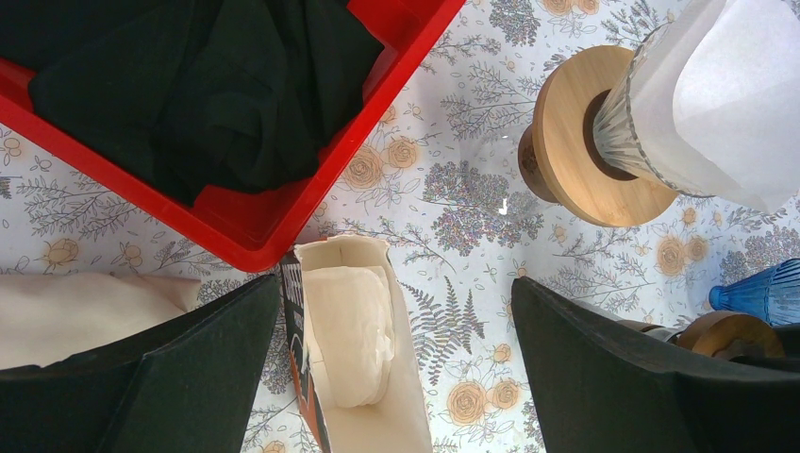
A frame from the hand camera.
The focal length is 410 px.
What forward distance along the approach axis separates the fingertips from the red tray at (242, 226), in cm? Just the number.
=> 13.0
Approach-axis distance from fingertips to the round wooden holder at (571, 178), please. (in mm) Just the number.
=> 104
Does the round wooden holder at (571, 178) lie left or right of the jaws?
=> right
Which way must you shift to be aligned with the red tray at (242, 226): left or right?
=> left
